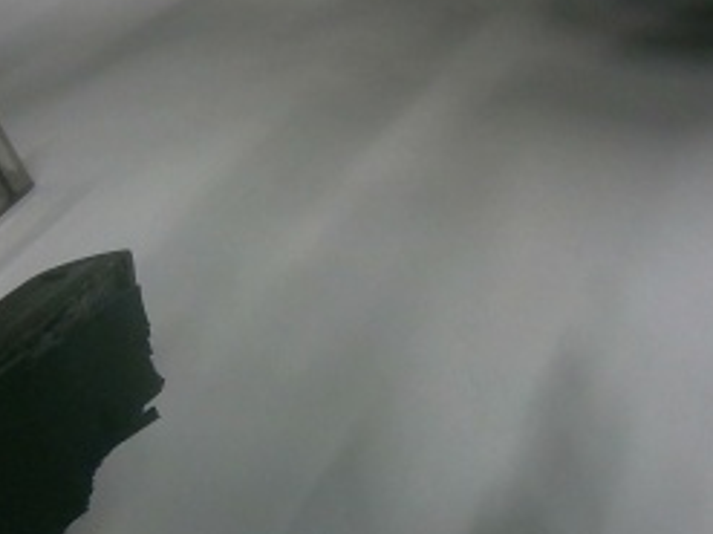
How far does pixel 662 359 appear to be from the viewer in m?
0.152

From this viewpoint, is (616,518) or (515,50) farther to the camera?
(515,50)

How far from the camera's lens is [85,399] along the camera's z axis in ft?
0.237

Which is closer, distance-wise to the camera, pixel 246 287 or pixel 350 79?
pixel 246 287

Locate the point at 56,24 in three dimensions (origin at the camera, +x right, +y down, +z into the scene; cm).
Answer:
(-10.5, -8.6, 22.3)

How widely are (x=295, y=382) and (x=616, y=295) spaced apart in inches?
3.40

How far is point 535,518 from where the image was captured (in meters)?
0.130

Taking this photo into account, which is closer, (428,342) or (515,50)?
(428,342)

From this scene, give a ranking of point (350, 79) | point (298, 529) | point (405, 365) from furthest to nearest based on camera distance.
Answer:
1. point (350, 79)
2. point (405, 365)
3. point (298, 529)

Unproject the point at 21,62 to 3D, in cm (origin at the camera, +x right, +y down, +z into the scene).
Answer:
(-11.1, -6.8, 21.1)

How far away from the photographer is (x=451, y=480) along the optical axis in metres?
0.134

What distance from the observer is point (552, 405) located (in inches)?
5.68

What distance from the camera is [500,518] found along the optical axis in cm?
13.0

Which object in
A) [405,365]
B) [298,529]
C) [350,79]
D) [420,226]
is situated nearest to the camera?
[298,529]

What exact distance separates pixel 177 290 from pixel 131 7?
12.8 centimetres

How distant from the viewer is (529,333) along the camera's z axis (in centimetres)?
15.5

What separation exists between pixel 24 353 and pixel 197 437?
0.081 meters

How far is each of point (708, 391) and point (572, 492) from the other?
0.045 meters

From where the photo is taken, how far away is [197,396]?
144 mm

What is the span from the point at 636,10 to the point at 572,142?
0.087 m

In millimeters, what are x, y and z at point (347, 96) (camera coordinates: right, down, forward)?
(-2, -56, 204)

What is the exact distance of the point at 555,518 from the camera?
5.13 inches

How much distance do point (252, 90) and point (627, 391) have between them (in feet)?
0.473
